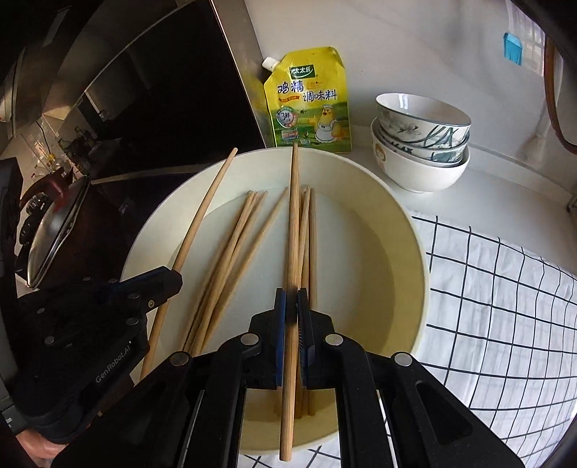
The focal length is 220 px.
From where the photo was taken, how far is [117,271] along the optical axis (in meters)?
0.237

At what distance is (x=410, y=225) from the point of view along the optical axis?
15.2 cm

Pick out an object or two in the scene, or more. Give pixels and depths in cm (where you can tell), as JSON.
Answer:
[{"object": "white checked cloth", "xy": [497, 306]}, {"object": "pot lid", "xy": [54, 230]}, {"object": "bowl", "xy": [403, 252], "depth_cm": 16.8}]

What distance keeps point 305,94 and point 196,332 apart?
0.342m

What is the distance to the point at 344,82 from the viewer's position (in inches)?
9.55

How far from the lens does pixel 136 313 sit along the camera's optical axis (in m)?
0.089

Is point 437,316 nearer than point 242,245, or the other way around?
point 437,316

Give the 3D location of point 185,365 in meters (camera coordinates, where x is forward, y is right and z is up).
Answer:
(0.063, -0.037, -0.042)

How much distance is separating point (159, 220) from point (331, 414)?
26.5cm

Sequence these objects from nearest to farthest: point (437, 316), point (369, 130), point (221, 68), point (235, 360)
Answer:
point (235, 360), point (437, 316), point (221, 68), point (369, 130)

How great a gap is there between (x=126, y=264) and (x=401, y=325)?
27.3cm

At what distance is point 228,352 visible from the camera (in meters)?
0.071

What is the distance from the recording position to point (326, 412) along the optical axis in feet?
0.439

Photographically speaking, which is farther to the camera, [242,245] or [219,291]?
[242,245]

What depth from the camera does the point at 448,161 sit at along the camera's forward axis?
0.596 feet

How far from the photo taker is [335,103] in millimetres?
271

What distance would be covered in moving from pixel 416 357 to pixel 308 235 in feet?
0.550

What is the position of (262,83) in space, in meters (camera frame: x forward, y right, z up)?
(0.271, -0.041, 0.248)
